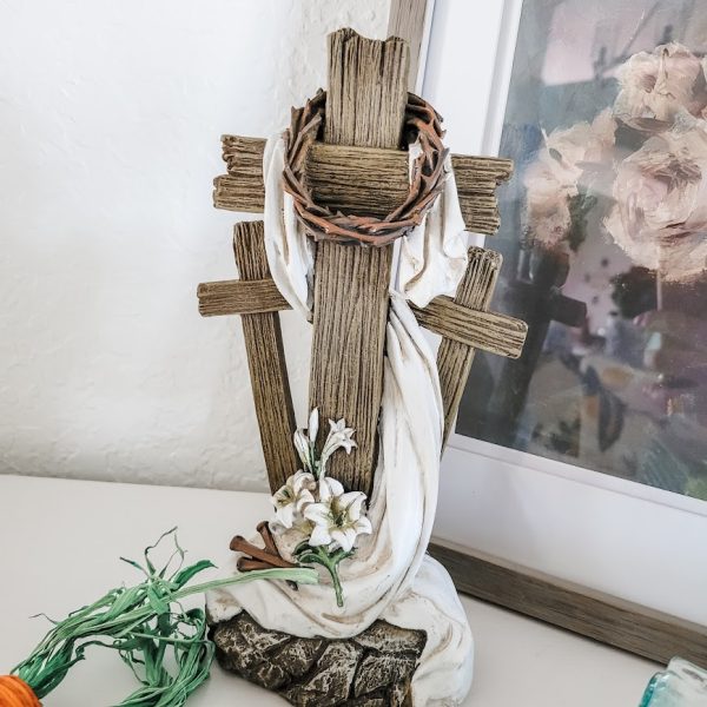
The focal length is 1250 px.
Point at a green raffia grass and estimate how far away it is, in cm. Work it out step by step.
Pixel: (144, 632)
Opposite edges: (19, 676), (314, 570)
Size in the image = sqrt((314 - 19)**2 + (676 - 570)**2) = 313 px
True size ~ 12.9 cm
Distance from the camera = focal length * true size / size in the image = 1250 * 12.9 / 313 = 51.5 cm
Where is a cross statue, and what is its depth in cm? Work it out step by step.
Pixel: (354, 270)
Opposite edges: (339, 478), (375, 40)
Size in the image = sqrt((375 - 339)**2 + (478 - 40)**2) = 439 px
True size ~ 18.6 cm
Distance from the camera = focal length * true size / size in the image = 1250 * 18.6 / 439 = 53.0 cm
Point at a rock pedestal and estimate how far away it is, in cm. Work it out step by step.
Pixel: (324, 663)
Opposite edges: (216, 652), (414, 671)
Size in the image = sqrt((414 - 216)**2 + (671 - 652)**2) = 199 px
True size ~ 8.4 cm
Distance from the camera = focal length * true size / size in the image = 1250 * 8.4 / 199 = 52.8 cm
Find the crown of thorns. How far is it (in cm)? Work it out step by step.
Pixel: (367, 224)
Opposite edges: (284, 187), (443, 167)
Size in the image = sqrt((443 - 284)**2 + (187 - 167)**2) = 160 px
True size ~ 6.4 cm
Distance from the camera = focal length * true size / size in the image = 1250 * 6.4 / 160 = 50.0 cm
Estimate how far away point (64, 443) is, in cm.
73.3
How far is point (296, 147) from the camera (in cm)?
51.2
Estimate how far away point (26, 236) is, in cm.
69.9
